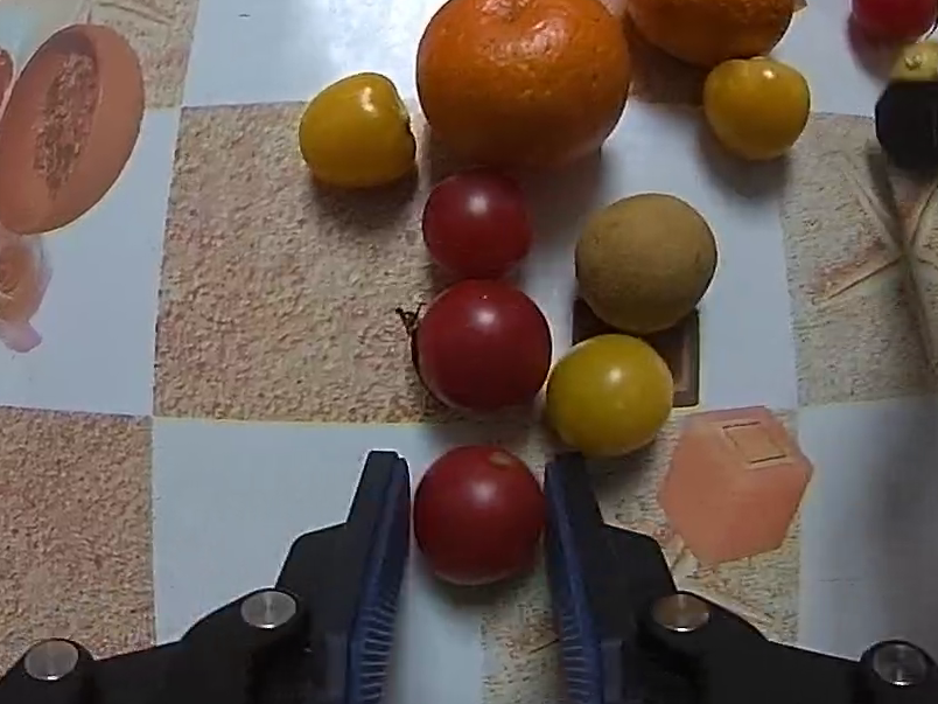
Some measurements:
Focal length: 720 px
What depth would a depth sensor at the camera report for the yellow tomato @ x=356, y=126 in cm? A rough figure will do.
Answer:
13
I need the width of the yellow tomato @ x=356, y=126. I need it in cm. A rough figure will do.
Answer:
2
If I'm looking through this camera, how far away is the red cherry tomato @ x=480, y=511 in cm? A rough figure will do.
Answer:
11
